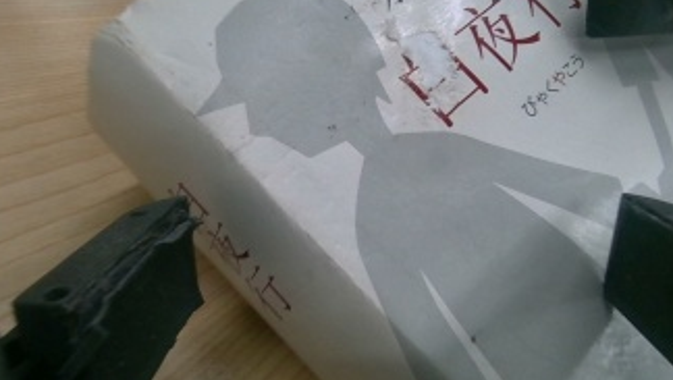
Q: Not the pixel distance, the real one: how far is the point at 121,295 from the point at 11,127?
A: about 117 mm
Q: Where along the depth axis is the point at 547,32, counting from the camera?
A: about 113 mm
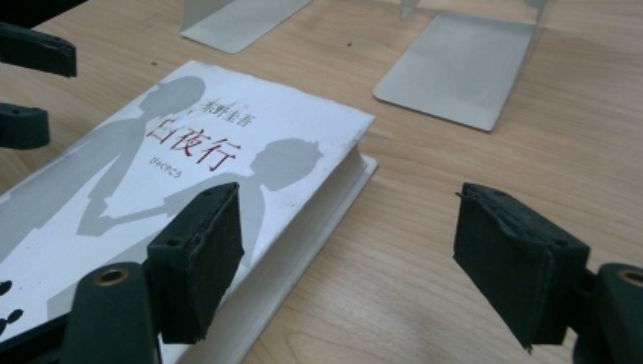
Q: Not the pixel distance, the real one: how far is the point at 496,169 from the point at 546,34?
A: about 146 mm
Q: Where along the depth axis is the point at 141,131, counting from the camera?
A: about 180 mm
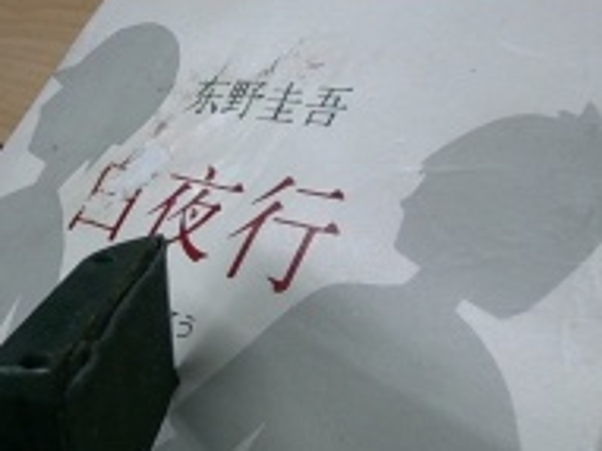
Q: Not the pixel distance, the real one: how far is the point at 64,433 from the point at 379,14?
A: about 83 mm
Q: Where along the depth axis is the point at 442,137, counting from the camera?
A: about 91 mm
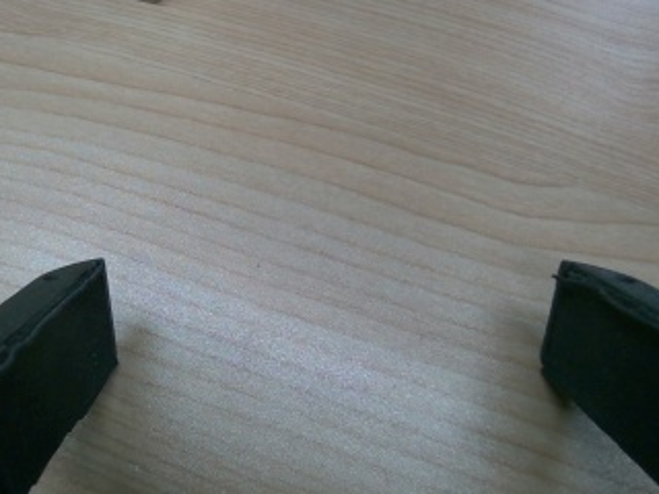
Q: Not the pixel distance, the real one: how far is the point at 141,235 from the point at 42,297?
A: about 44 mm
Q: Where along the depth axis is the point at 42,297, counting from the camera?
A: about 64 mm
